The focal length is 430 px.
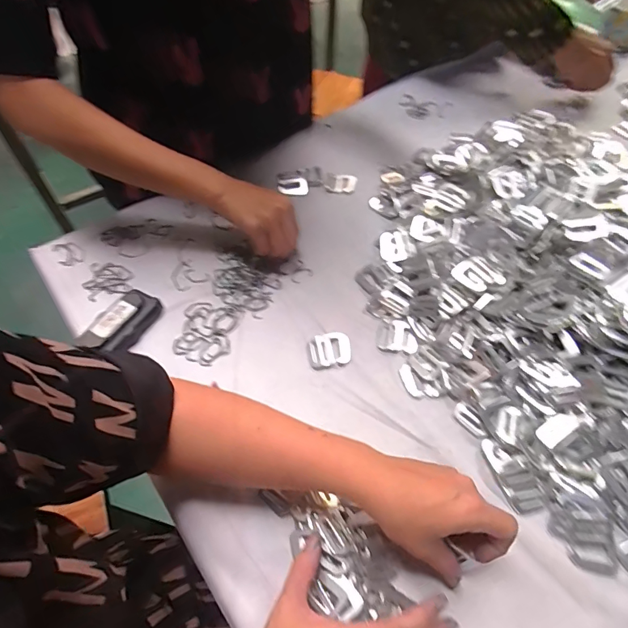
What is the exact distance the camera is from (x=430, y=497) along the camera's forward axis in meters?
0.32

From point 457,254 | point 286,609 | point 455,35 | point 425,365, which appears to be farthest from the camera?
point 455,35

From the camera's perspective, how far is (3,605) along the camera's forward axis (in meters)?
0.18

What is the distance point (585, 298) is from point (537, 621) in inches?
12.07

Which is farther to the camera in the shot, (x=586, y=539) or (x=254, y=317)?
(x=254, y=317)

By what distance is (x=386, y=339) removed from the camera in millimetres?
497

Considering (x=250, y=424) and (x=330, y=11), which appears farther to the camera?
(x=330, y=11)

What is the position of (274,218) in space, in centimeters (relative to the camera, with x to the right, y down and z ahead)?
(-4.6, -11.0, 49.4)

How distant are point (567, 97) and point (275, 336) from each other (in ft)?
2.60

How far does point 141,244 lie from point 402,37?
660mm

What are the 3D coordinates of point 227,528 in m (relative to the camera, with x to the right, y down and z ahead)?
(-0.077, 0.192, 0.379)

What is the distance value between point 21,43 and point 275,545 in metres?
0.81

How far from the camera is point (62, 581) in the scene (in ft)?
0.69

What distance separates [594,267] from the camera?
1.505ft

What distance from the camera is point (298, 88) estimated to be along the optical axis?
0.65 meters

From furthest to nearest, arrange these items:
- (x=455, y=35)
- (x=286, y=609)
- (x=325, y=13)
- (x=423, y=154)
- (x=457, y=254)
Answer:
(x=325, y=13)
(x=455, y=35)
(x=423, y=154)
(x=457, y=254)
(x=286, y=609)

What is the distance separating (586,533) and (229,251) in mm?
485

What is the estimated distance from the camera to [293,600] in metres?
0.32

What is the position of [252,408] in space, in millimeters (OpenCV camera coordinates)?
(-51, 78, 352)

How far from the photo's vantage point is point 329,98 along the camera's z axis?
49.48 inches

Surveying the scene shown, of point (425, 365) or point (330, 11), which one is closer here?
point (425, 365)

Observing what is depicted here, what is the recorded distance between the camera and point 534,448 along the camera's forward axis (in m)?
0.41

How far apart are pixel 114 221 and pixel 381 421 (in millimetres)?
455
